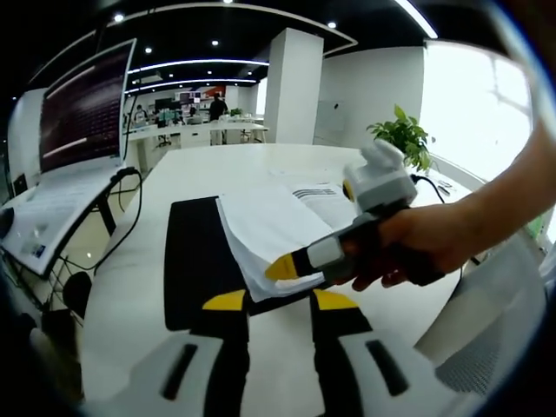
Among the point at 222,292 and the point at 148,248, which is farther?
the point at 148,248

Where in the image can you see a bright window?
(469, 104)

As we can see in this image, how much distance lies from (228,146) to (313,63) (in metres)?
2.610

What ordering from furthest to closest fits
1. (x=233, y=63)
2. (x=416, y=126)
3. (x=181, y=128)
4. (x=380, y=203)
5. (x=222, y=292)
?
(x=233, y=63)
(x=181, y=128)
(x=416, y=126)
(x=222, y=292)
(x=380, y=203)

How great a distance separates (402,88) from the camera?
1821 millimetres

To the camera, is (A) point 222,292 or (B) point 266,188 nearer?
(A) point 222,292

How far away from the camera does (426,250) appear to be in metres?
0.124

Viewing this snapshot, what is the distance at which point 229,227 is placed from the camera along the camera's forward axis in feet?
1.094

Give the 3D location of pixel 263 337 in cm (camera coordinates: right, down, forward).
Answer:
(-1.8, 14.2, 16.4)

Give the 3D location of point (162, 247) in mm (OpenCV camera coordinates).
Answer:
(-202, 66, 264)

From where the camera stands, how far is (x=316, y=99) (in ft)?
8.936

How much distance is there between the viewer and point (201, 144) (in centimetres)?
208.0

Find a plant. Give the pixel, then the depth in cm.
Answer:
(401,140), 75.4 cm

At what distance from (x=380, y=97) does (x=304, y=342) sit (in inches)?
127.33

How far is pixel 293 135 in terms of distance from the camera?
9.555 feet

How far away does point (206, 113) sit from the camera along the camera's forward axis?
391.6cm

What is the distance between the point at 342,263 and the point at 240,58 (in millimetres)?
5526

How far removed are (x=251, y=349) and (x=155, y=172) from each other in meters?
0.685

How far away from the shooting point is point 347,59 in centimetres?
256.2
